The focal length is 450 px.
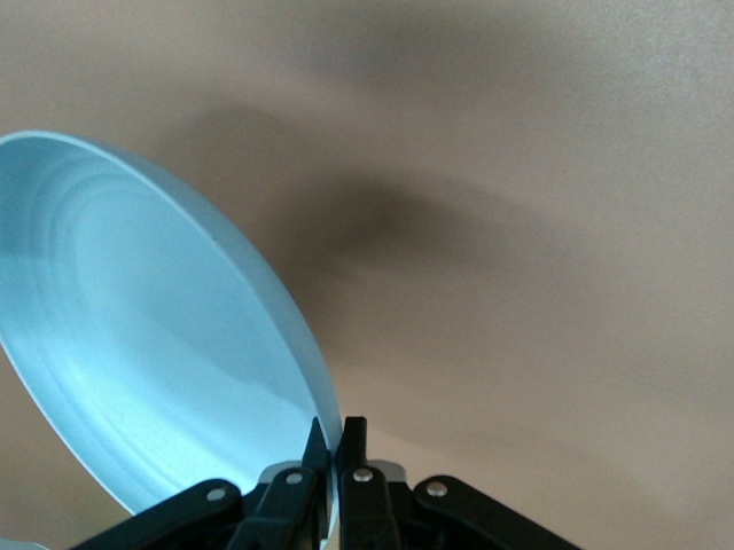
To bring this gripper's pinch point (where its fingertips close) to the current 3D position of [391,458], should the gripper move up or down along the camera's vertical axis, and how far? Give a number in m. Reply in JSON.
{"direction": "down", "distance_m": 0.084}

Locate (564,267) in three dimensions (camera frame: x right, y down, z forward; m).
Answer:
(0.105, -0.005, 0.237)

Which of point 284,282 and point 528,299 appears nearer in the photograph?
point 528,299

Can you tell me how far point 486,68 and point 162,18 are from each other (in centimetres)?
17.4

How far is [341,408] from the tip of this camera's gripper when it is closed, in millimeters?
179

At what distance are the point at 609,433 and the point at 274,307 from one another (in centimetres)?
24.9

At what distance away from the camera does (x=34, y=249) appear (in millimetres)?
181

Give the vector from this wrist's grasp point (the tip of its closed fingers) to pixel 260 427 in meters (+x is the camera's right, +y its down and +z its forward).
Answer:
(-0.035, 0.004, 0.022)

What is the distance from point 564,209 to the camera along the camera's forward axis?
8.76 inches

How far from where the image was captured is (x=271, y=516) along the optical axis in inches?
3.78

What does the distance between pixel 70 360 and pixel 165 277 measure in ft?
0.270

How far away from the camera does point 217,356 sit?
180mm

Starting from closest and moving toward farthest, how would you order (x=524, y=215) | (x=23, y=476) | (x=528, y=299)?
(x=524, y=215)
(x=528, y=299)
(x=23, y=476)

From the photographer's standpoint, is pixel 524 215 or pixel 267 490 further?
pixel 524 215

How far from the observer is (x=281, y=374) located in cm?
16.7

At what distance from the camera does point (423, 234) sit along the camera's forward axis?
25.1 centimetres

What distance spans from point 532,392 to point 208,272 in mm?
216

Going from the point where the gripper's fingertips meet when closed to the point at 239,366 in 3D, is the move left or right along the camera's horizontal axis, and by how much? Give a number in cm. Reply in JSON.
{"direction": "left", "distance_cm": 4.2}

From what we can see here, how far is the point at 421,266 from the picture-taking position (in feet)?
0.856

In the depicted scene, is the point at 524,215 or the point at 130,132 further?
the point at 130,132

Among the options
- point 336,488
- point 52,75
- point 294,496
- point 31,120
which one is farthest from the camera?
point 31,120

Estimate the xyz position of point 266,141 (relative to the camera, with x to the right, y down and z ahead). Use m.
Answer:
(-0.059, -0.077, 0.252)

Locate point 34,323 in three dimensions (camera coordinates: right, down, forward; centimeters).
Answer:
(-15.1, 2.1, 19.8)

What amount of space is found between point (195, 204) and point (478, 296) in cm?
17.4

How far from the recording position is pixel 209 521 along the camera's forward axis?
101 millimetres

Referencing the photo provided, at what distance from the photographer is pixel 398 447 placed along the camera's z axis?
0.340m

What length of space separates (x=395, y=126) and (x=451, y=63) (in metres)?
0.040
